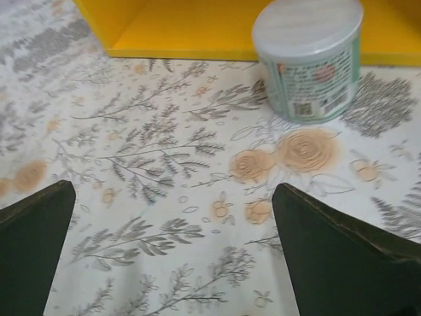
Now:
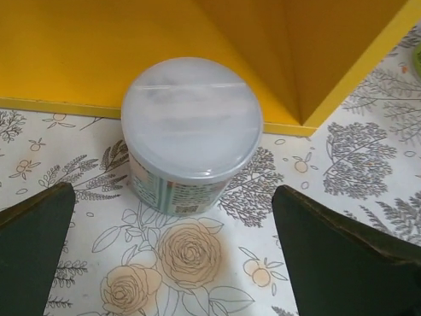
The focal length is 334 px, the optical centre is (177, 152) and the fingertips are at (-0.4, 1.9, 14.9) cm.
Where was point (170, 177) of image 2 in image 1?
[276, 58]
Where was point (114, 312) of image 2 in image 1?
[235, 176]
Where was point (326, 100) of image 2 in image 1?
out of view
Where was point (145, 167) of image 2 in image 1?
[262, 57]
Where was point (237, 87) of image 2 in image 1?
[343, 0]
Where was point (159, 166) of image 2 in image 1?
[268, 50]
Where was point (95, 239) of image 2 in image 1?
[234, 133]
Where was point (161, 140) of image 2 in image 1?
[272, 35]
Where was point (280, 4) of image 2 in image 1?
out of view
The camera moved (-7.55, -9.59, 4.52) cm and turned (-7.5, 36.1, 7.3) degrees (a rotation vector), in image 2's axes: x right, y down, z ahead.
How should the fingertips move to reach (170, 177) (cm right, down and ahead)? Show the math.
In image 1: (276, 58)
Lens distortion: small
Without the rotation = (276, 58) rotated by (7.5, -36.1, -7.3) degrees = (40, 5)
Shift in y = 5 - 177 = -172 px
Pixels from centre = 5 - 152 = -147 px
Depth = (focal length * move down - pixels from centre * move ahead) / shift = (334 * (-9.59) - (-147) * 4.52) / (-172) = (-3203.06 - (-664.44)) / (-172) = -2538.62 / (-172) = 14.8 cm
Right of the camera = (x - centre x) * depth / focal length = (170 - 177) * 14.8 / 334 = -0.3 cm
Down from the camera = (y - centre y) * depth / focal length = (177 - 152) * 14.8 / 334 = 1.1 cm
Offset = (right, down, depth) - fingertips = (-0.3, 1.1, 14.8) - (-0.4, 1.9, 14.9) = (0.1, -0.8, -0.1) cm
Between the fingers? maybe
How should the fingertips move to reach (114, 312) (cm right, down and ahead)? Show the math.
In image 1: (235, 176)
Lens distortion: small
Without the rotation = (235, 176) rotated by (7.5, -36.1, -7.3) degrees = (13, 137)
Shift in y = 137 - 312 = -175 px
Pixels from centre = 137 - 152 = -15 px
Depth = (focal length * move down - pixels from centre * move ahead) / shift = (334 * (-9.59) - (-15) * 4.52) / (-175) = (-3203.06 - (-67.8)) / (-175) = -3135.26 / (-175) = 17.9 cm
Right of the camera = (x - centre x) * depth / focal length = (114 - 177) * 17.9 / 334 = -3.4 cm
Down from the camera = (y - centre y) * depth / focal length = (312 - 152) * 17.9 / 334 = 8.6 cm
Offset = (right, down, depth) - fingertips = (-3.4, 8.6, 17.9) - (-0.4, 1.9, 14.9) = (-3.0, 6.7, 3.0) cm
Between the fingers? no
